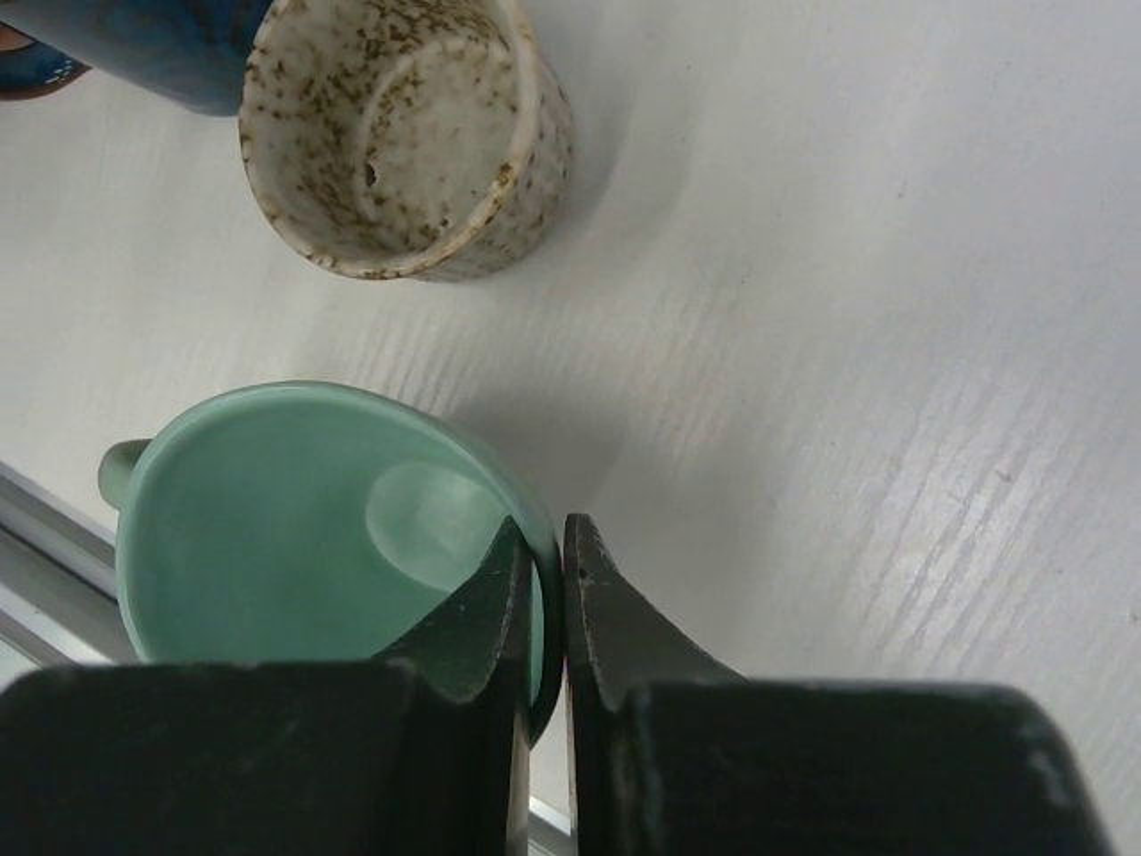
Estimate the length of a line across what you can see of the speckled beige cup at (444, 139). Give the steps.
Real span ≈ 7.5 cm
Edge pixels: (241, 139), (571, 139)
Span in pixels = 571 - 241 = 330 px
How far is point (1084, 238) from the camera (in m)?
0.144
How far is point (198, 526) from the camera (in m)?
0.154
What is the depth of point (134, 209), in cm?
21.8
